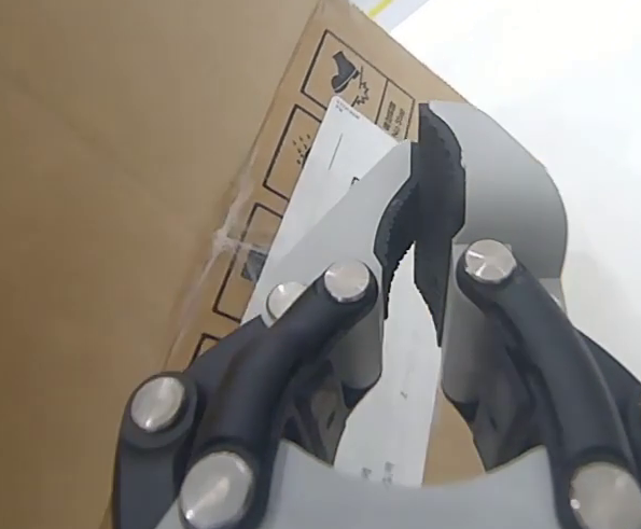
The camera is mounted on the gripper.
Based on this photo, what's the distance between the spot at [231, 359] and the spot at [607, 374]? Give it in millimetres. 57
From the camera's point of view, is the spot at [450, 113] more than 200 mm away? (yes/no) no
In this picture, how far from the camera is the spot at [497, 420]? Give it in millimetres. 90
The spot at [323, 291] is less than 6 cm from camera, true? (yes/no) no
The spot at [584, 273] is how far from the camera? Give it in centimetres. 27.1
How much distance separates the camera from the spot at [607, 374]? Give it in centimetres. 7.7
